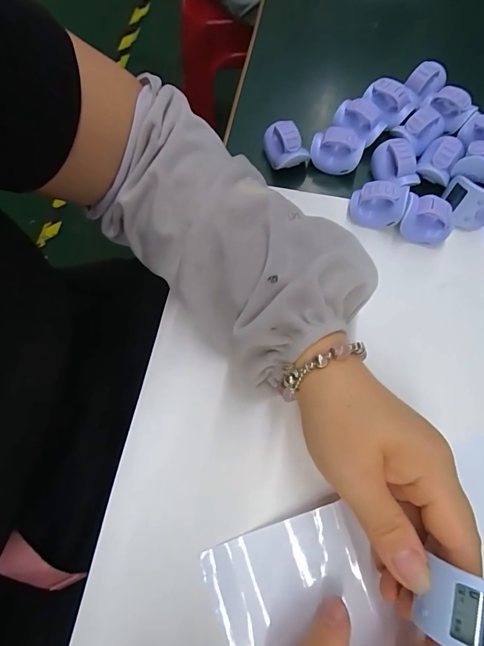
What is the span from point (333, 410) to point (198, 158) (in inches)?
6.71

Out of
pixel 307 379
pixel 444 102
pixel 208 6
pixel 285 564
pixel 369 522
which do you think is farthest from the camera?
pixel 208 6

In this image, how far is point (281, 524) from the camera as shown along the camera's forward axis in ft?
0.77

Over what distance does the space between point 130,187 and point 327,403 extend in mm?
178

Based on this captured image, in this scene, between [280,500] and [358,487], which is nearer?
[358,487]

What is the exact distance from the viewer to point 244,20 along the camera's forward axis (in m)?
0.70

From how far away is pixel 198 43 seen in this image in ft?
2.63

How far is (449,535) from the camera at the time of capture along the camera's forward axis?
170 mm

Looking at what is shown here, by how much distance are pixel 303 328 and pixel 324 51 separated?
597 mm

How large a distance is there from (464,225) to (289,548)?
0.27m

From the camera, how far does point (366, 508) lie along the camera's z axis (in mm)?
179

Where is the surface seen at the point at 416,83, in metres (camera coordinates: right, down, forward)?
(0.146, -0.201, 0.313)

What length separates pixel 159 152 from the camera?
0.23 metres

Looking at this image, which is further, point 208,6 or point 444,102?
point 208,6

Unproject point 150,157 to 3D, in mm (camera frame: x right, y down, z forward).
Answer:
(-57, -104, 235)

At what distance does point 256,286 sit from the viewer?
0.681ft

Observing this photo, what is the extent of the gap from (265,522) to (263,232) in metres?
0.18

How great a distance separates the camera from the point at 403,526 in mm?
176

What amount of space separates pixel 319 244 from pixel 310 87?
1.975 feet

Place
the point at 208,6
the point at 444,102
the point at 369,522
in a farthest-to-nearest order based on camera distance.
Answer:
the point at 208,6 → the point at 444,102 → the point at 369,522

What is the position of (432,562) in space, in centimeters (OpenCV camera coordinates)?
(8.7, 10.9, 17.0)

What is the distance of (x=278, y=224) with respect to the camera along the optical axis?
0.719 feet

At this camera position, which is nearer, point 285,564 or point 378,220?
point 285,564
